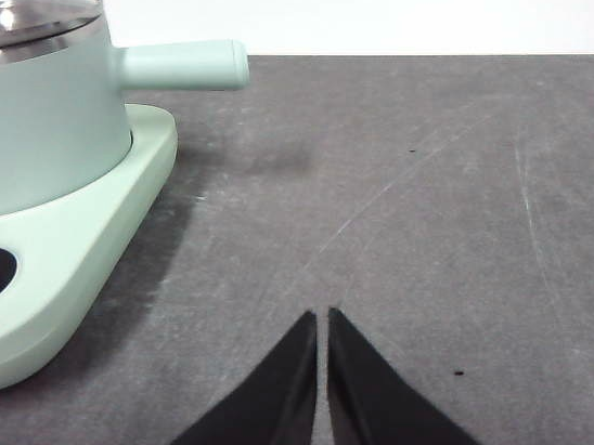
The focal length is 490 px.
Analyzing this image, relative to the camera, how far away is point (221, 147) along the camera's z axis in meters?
0.460

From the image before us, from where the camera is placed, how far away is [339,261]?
32.1cm

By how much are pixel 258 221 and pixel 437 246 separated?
0.424 ft

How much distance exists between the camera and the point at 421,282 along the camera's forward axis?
30.3 cm

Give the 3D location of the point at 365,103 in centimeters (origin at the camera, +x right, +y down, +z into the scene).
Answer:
(7.8, -13.5, 54.4)

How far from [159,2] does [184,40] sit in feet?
0.185

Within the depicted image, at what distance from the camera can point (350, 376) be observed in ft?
0.289

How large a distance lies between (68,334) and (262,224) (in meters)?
0.151

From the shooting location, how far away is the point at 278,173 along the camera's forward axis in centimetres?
41.9

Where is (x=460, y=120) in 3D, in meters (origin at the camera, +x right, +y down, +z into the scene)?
(0.169, -0.106, 0.498)

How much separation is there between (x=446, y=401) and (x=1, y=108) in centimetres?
26.1

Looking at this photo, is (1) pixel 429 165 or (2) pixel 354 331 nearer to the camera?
(2) pixel 354 331

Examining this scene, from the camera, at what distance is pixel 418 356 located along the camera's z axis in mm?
257

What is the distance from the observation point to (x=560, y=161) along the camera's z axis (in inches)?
16.57

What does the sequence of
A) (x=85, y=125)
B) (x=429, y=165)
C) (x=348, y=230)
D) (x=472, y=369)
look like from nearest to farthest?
(x=472, y=369)
(x=85, y=125)
(x=348, y=230)
(x=429, y=165)

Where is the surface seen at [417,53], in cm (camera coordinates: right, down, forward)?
(17.1, -24.0, 68.1)

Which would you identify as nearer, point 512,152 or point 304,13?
point 512,152

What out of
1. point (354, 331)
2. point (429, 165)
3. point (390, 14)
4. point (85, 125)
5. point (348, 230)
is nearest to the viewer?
point (354, 331)

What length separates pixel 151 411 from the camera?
0.237 meters

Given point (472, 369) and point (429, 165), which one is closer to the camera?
point (472, 369)

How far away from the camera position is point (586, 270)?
12.08 inches

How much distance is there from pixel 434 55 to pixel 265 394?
0.684 m

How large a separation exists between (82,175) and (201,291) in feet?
0.321
